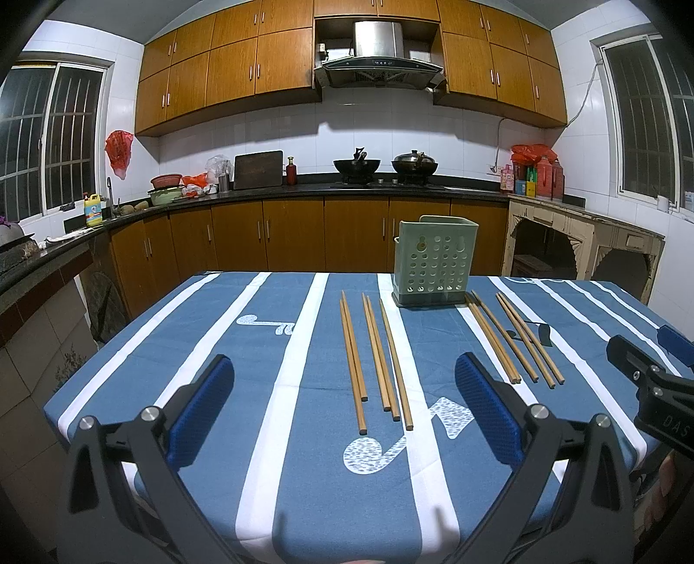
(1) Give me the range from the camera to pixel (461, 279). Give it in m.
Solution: Approximately 0.436 m.
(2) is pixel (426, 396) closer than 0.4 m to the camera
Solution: Yes.
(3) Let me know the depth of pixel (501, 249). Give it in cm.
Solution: Approximately 155.7 cm.
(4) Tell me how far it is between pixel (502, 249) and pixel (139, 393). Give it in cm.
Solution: Approximately 189.0 cm.
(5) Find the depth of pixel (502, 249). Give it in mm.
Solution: Approximately 1558 mm.
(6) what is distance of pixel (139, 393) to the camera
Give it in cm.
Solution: Approximately 22.6 cm.
